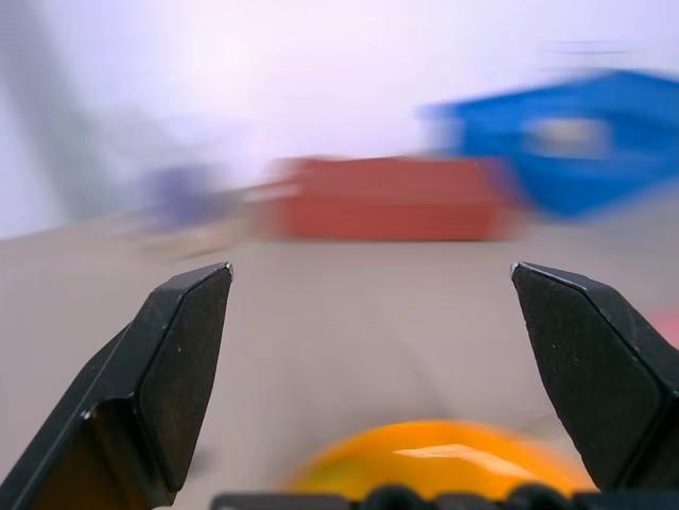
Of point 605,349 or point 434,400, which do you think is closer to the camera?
point 605,349

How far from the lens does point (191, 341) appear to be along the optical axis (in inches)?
2.97

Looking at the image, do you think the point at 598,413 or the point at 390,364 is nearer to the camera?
the point at 598,413

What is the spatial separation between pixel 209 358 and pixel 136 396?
2.7 centimetres

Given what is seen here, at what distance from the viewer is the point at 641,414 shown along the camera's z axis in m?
0.06

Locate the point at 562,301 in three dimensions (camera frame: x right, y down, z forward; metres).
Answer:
(0.044, 0.009, 0.082)

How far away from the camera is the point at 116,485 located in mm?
60

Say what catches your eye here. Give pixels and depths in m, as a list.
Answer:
- yellow plate (435, 455): 0.224 m

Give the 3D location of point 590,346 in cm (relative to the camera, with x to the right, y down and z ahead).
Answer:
(4.4, 1.6, 7.3)

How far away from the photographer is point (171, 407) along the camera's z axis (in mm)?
67

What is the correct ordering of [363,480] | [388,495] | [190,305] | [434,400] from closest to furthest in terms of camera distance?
[388,495]
[190,305]
[363,480]
[434,400]

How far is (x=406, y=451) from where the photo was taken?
22.5 cm

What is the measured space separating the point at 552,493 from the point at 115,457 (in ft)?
0.20

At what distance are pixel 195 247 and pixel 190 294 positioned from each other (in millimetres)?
384

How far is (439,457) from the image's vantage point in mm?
223

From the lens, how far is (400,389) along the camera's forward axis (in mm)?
277

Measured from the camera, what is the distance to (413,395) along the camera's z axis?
0.27m
